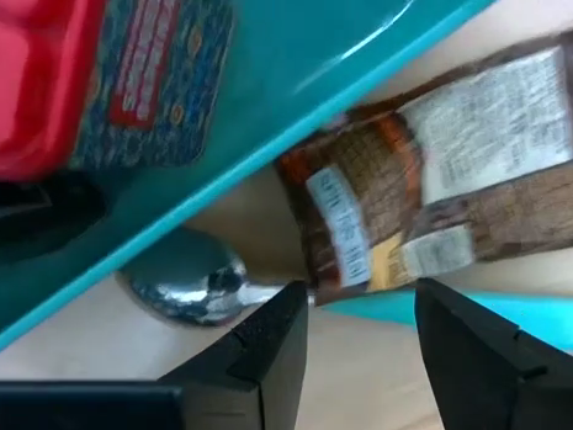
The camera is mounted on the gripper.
Q1. To line the brown food packet at 460,160 up vertically with the teal-handled spoon at 558,322 in the picture, must the brown food packet at 460,160 slide to the left?
1. yes
2. no
A1. 2

Q2. To come at the teal-handled spoon at 558,322 from its side facing away from the gripper, should you approach it from its left or right, in the camera's view?
1. right
2. left
A2. 1

Q3. If a spotlight crossed the photo starting at the right edge, would it light the red packet at 4,74 before or after lighting the centre?
1. after
2. before
A3. 1

Q4. Assuming they are the same real size, which would fill less of this camera's frame, the teal-handled spoon at 558,322 or the red packet at 4,74?
1. the red packet
2. the teal-handled spoon
A4. 2

Q5. If the brown food packet at 460,160 started tipping sideways toward the red packet at 4,74, which side of the brown food packet at 460,160, left or right as the camera sees it, would need a brace?
1. left
2. right
A5. 1

Q6. If both were the same real size, which would look smaller in the photo: the teal-handled spoon at 558,322 or the red packet at 4,74?
1. the teal-handled spoon
2. the red packet
A6. 1

